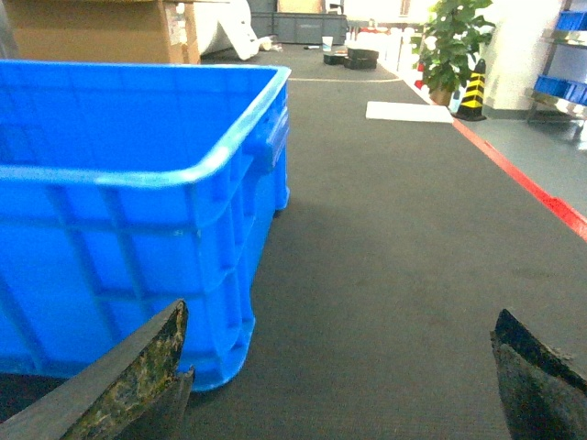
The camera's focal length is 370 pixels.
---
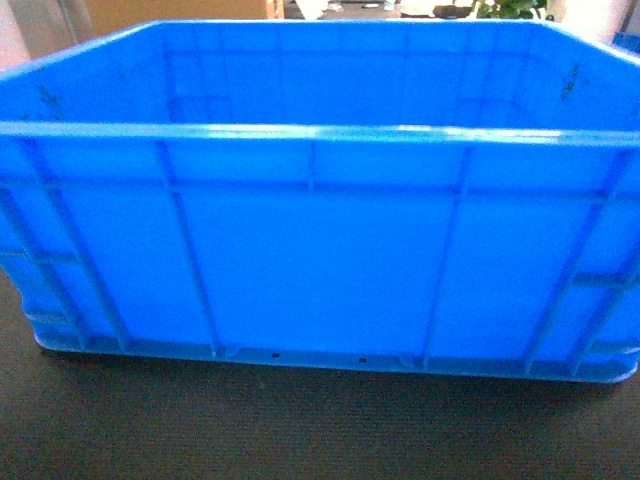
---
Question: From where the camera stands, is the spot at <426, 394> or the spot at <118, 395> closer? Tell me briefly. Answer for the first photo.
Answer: The spot at <118, 395> is nearer.

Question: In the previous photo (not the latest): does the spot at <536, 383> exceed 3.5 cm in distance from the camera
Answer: Yes

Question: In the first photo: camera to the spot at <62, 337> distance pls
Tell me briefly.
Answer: 24.2 cm from the camera.

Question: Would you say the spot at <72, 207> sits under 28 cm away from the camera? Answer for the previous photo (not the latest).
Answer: Yes

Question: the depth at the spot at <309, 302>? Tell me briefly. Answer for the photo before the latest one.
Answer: I'd estimate 35.4 cm.

